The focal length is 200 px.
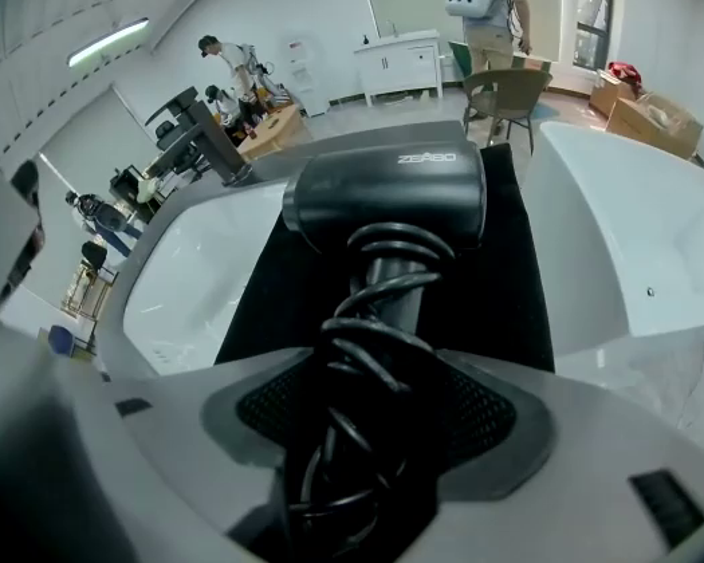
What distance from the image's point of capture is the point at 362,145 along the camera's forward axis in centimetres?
24.8

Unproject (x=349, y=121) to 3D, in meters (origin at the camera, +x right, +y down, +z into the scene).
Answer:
(-0.073, -1.995, 2.064)

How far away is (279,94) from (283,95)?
0.090 m

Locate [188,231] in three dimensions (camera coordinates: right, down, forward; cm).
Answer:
(-37.0, -10.0, 38.3)

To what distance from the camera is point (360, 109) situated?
216.3 cm

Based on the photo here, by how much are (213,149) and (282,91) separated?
3.465 m

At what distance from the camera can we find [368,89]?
191.3 centimetres

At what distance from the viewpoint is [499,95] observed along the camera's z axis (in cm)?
63.2

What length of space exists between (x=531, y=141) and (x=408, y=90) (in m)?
2.007

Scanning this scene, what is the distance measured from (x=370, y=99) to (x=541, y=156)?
8.575 ft

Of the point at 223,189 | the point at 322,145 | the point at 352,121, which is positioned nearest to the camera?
the point at 322,145

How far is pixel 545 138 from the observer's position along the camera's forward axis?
380 mm

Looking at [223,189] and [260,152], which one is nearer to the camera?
[223,189]

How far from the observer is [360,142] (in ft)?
0.829

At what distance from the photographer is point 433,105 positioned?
1691mm

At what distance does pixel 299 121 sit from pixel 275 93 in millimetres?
1386

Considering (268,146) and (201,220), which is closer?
(201,220)

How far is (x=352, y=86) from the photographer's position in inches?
85.64

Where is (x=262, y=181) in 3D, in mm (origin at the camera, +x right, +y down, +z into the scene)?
(-153, -161, 298)

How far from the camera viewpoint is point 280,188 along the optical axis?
0.272 metres

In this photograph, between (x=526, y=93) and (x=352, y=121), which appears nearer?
(x=526, y=93)

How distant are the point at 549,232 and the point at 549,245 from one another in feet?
0.142

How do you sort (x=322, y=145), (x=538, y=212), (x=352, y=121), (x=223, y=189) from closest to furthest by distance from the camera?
(x=322, y=145), (x=223, y=189), (x=538, y=212), (x=352, y=121)
